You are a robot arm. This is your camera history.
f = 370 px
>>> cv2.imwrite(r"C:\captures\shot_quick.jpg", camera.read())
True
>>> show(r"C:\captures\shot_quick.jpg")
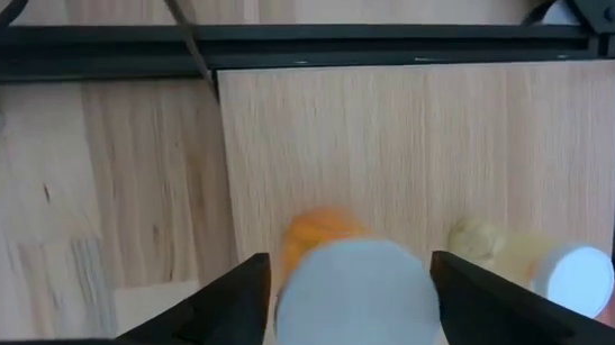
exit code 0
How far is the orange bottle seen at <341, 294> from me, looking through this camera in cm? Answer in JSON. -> {"estimate_cm": 9.2}
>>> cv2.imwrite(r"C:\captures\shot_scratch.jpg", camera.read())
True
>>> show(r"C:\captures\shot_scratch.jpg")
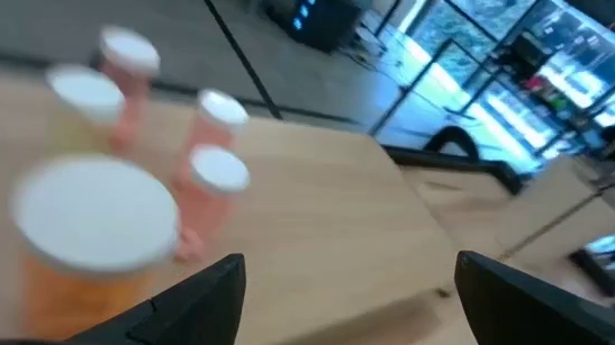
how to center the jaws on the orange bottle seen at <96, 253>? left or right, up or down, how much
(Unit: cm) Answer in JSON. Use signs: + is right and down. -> {"right_cm": -6.8, "down_cm": -1.1}
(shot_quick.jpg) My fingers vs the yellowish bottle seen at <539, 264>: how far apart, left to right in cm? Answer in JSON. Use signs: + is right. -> {"right_cm": 6.3}
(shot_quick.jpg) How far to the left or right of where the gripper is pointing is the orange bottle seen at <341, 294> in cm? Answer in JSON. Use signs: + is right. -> {"right_cm": -0.4}
